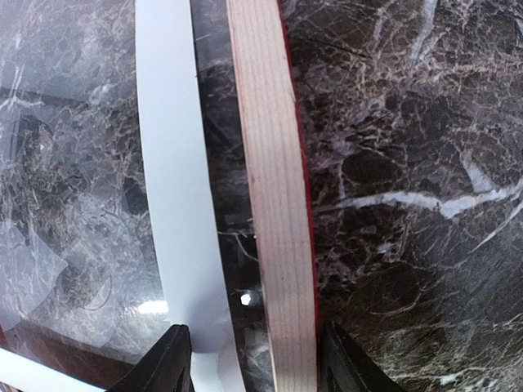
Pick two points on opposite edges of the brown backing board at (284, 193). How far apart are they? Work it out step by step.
Actual size ≈ 1.7 cm
Edges: (251, 198), (306, 191)
Size in the image = √((306 − 251)² + (198 − 191)²) = 55 px
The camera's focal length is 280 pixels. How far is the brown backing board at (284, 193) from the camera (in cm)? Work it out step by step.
Depth = focal length × actual size / size in the image = 280 × 1.7 / 55 = 8.7 cm
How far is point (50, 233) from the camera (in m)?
0.14
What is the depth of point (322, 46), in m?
0.09
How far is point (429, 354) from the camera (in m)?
0.09
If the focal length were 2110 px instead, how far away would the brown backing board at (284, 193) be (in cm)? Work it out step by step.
Depth = focal length × actual size / size in the image = 2110 × 1.7 / 55 = 65.2 cm
